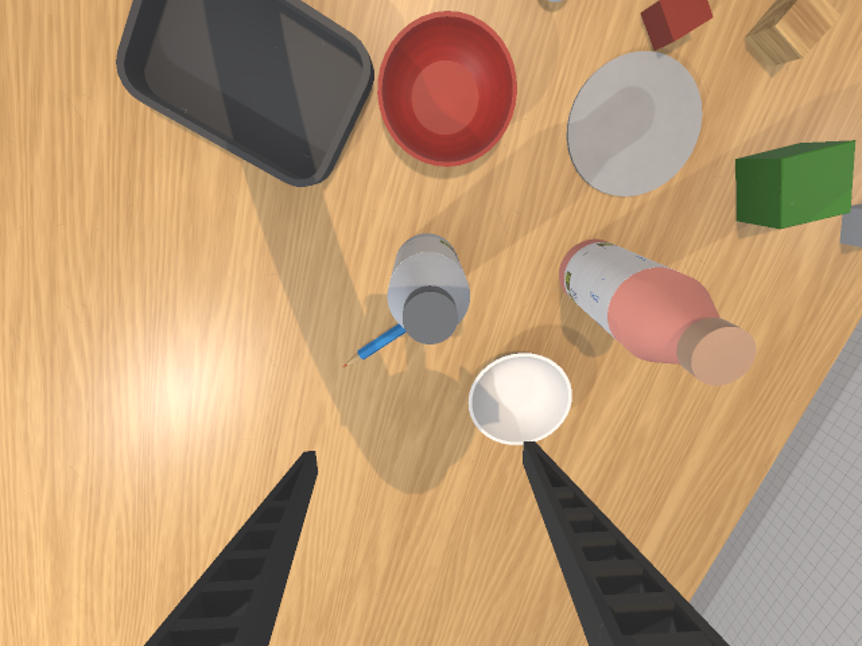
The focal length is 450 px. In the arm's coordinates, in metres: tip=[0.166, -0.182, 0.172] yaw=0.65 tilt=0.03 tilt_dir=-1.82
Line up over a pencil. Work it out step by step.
Pencil: pixel (376, 345)
Where the gripper would land: (420, 333)
Offset right in the image: about -0.039 m
Offset up in the image: about -0.057 m
Image right, in the arm's axes = (cos(yaw), sin(yaw)) = (cos(0.65), sin(0.65)) = (0.796, 0.605)
Image up, in the arm's axes = (-sin(yaw), cos(yaw)) = (-0.605, 0.796)
Move = offset right * image right + offset up * image up = -0.039 * (0.796, 0.605) + (-0.057) * (-0.605, 0.796) = (0.003, -0.069) m
New position = tip + move = (0.166, -0.182) + (0.003, -0.069) = (0.169, -0.251) m
Distance to move = sqrt(0.003^2 + (-0.069)^2) = 0.069 m
Already lined up (within 0.02 m)? 0.069 >= 0.02, so no
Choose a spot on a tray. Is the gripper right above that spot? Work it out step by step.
Tray: pixel (251, 78)
Where the gripper would land: (420, 333)
Offset right in the image: about -0.114 m
Offset up in the image: about 0.146 m
Image right, in the arm's axes = (cos(yaw), sin(yaw)) = (cos(0.65), sin(0.65)) = (0.796, 0.605)
Image up, in the arm's axes = (-sin(yaw), cos(yaw)) = (-0.605, 0.796)
Move = offset right * image right + offset up * image up = -0.114 * (0.796, 0.605) + 0.146 * (-0.605, 0.796) = (-0.179, 0.047) m
New position = tip + move = (0.166, -0.182) + (-0.179, 0.047) = (-0.013, -0.135) m
Distance to move = sqrt((-0.179)^2 + 0.047^2) = 0.185 m
Lined up (within 0.02 m)? 0.185 >= 0.02, so no
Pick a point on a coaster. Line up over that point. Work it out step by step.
Coaster: pixel (635, 123)
Where the gripper would land: (420, 333)
Offset right in the image: about 0.162 m
Offset up in the image: about 0.111 m
Image right, in the arm's axes = (cos(yaw), sin(yaw)) = (cos(0.65), sin(0.65)) = (0.796, 0.605)
Image up, in the arm's axes = (-sin(yaw), cos(yaw)) = (-0.605, 0.796)
Move = offset right * image right + offset up * image up = 0.162 * (0.796, 0.605) + 0.111 * (-0.605, 0.796) = (0.062, 0.186) m
New position = tip + move = (0.166, -0.182) + (0.062, 0.186) = (0.228, 0.004) m
Distance to move = sqrt(0.062^2 + 0.186^2) = 0.196 m
Already lined up (within 0.02 m)? 0.196 >= 0.02, so no
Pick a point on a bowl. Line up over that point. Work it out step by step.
Bowl: pixel (447, 88)
Where the gripper would land: (420, 333)
Offset right in the image: about 0.024 m
Offset up in the image: about 0.136 m
Image right, in the arm's axes = (cos(yaw), sin(yaw)) = (cos(0.65), sin(0.65)) = (0.796, 0.605)
Image up, in the arm's axes = (-sin(yaw), cos(yaw)) = (-0.605, 0.796)
Move = offset right * image right + offset up * image up = 0.024 * (0.796, 0.605) + 0.136 * (-0.605, 0.796) = (-0.063, 0.123) m
New position = tip + move = (0.166, -0.182) + (-0.063, 0.123) = (0.103, -0.059) m
Distance to move = sqrt((-0.063)^2 + 0.123^2) = 0.138 m
Already lined up (within 0.02 m)? 0.138 >= 0.02, so no
